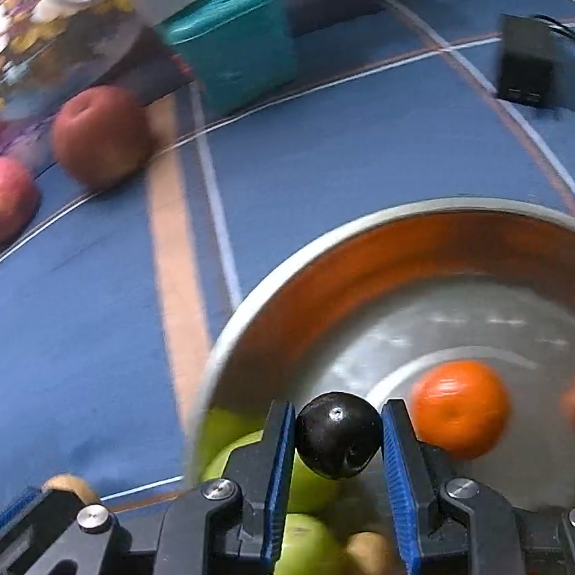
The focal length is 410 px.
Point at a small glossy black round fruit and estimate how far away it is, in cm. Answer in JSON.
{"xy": [336, 427], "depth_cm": 11.1}
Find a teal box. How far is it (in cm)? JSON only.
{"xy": [232, 37], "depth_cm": 22.2}
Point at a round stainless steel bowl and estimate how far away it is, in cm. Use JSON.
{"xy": [523, 289], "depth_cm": 18.1}
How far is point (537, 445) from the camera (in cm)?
15.9
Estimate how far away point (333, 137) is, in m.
0.245
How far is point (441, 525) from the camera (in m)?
0.071
